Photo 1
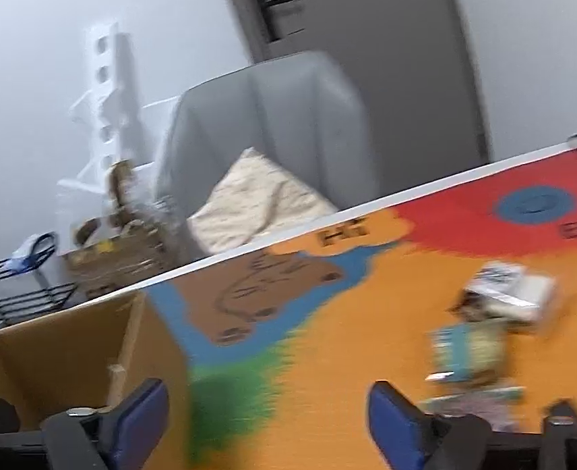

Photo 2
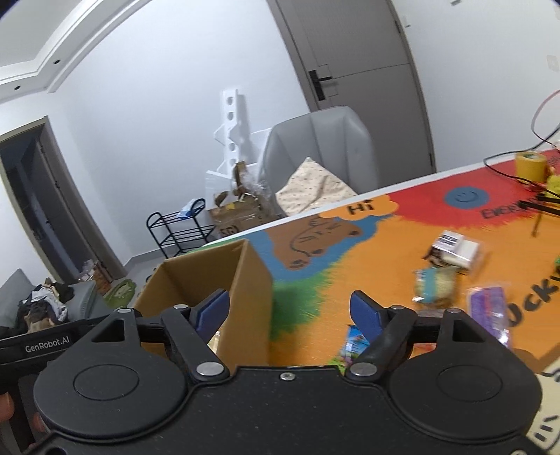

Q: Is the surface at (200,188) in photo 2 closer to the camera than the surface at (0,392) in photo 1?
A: Nope
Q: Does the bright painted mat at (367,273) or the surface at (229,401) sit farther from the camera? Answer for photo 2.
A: bright painted mat at (367,273)
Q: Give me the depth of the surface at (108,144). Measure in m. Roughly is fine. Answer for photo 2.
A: 2.0
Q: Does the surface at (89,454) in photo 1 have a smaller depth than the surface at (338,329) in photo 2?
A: Yep
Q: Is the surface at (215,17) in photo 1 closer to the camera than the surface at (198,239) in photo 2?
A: Yep
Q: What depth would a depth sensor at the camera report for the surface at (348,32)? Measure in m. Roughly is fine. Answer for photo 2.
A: 1.4
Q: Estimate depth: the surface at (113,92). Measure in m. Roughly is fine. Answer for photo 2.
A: 1.7
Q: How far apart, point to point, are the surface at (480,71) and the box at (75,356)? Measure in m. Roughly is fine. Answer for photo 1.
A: 1.9
